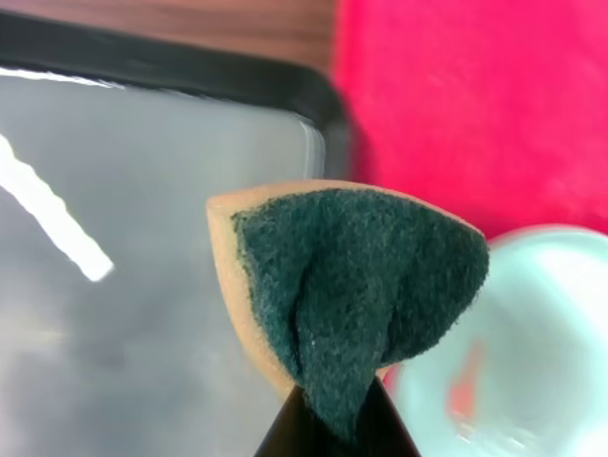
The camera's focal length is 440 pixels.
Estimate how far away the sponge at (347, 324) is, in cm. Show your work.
True size: about 4.5 cm
Endpoints: (272, 353), (485, 273)
Size in the image = sqrt((485 - 272)^2 + (353 - 273)^2) = 228 px
Distance from the camera = focal length * true size / size in the image = 440 * 4.5 / 228 = 8.7 cm
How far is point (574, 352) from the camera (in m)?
0.250
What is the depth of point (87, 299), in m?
0.199
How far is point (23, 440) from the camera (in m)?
0.195
